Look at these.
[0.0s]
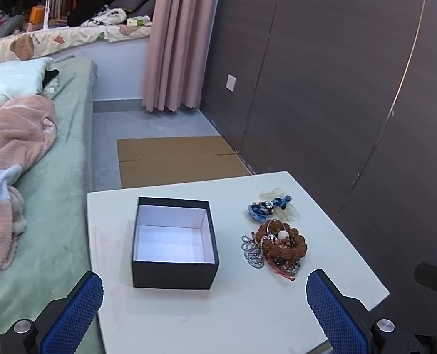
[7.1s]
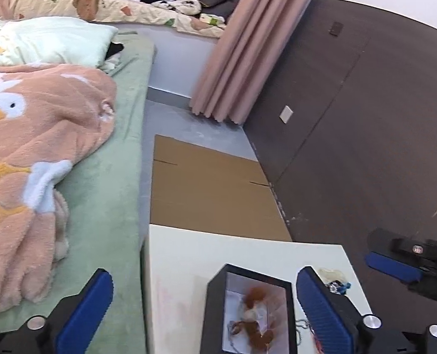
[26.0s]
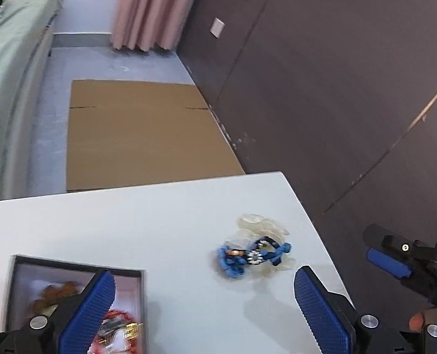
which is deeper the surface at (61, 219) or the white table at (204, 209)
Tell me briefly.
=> The white table at (204, 209) is further away.
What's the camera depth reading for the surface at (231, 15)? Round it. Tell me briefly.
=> It's 107 centimeters away.
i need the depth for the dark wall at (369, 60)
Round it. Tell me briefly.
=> Its depth is about 56 centimeters.
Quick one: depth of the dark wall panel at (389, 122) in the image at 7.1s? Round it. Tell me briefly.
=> About 83 centimeters.
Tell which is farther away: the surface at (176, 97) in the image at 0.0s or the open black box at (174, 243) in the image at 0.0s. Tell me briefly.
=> My answer is the surface at (176, 97) in the image at 0.0s.
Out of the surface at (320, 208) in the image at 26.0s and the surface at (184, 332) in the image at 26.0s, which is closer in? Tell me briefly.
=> the surface at (184, 332) in the image at 26.0s
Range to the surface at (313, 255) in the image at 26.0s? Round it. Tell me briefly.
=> It's roughly 32 centimeters from the lens.
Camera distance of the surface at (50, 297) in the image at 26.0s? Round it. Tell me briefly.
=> 16 centimeters, roughly.
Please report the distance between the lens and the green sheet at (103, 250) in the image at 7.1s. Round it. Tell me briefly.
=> Around 31 centimeters.
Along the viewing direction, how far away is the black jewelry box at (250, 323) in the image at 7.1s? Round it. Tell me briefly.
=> I'd say 28 centimeters.
